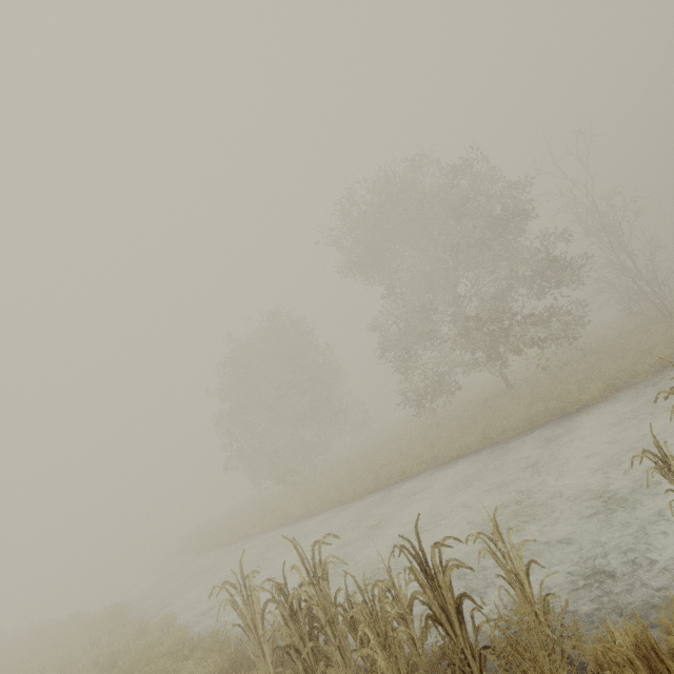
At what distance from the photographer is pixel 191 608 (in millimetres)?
11922

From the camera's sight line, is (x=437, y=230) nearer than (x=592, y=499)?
No

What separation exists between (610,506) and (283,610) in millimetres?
5873

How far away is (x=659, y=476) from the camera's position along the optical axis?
6.23 metres

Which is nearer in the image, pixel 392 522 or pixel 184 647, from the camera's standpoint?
pixel 184 647

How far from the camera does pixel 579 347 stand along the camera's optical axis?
83.9 ft

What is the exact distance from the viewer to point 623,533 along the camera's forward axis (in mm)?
5207

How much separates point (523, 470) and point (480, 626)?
23.7 feet

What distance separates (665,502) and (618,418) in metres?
5.15

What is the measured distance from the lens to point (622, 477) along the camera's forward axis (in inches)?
267

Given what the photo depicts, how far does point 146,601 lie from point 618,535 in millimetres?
19968

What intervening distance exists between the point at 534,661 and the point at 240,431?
96.0ft

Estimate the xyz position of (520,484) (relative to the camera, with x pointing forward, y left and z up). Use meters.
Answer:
(8.79, -4.79, -3.86)

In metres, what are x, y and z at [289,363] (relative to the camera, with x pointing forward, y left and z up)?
(28.52, 4.05, -2.27)

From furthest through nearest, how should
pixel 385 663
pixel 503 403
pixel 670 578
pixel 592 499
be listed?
pixel 503 403
pixel 592 499
pixel 670 578
pixel 385 663

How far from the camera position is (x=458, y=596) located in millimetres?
3627

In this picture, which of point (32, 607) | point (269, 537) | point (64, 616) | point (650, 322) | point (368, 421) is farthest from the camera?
point (32, 607)

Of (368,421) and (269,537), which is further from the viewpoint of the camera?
(368,421)

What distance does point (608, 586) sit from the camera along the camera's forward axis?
4.36m

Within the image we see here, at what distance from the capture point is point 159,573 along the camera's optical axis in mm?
23172

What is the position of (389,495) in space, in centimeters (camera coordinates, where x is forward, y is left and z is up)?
(1364, -211, -642)
